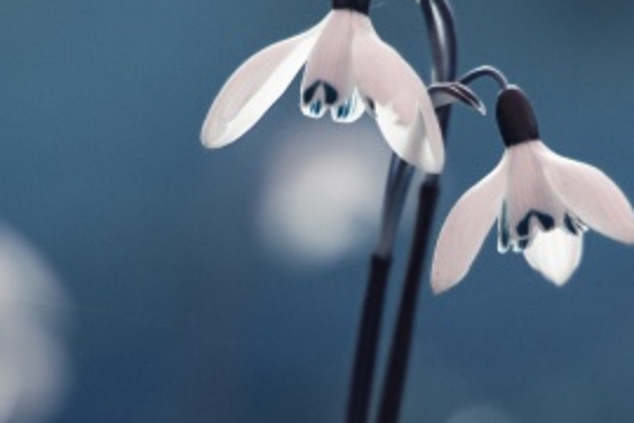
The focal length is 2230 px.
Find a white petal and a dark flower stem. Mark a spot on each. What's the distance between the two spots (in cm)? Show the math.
White petal: pixel (398, 99), depth ≈ 25.6 cm
Dark flower stem: pixel (388, 405), depth ≈ 27.8 cm
Difference across the image ≈ 3.7 cm
Depth difference = 27.8 - 25.6 = 2.2 cm
Distance = √(difference across the image² + depth difference²) = √(3.7² + 2.2²) = 4.3 cm
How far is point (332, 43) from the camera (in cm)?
26.3
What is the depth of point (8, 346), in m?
0.399
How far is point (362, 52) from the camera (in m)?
0.262
